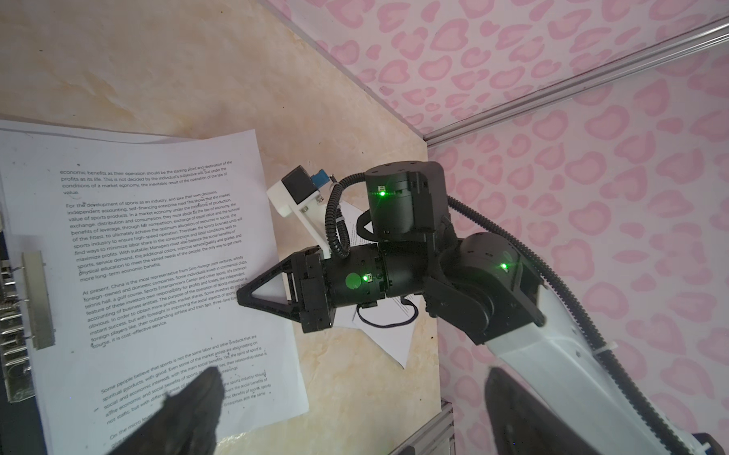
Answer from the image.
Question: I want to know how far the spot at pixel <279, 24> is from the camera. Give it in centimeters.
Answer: 44.1

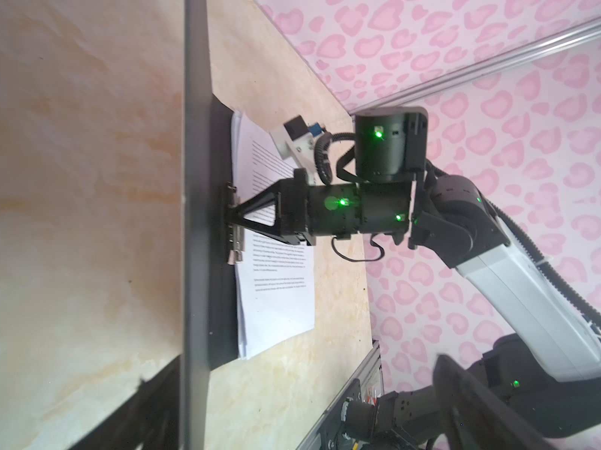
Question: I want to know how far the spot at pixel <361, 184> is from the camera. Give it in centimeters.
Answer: 27.1

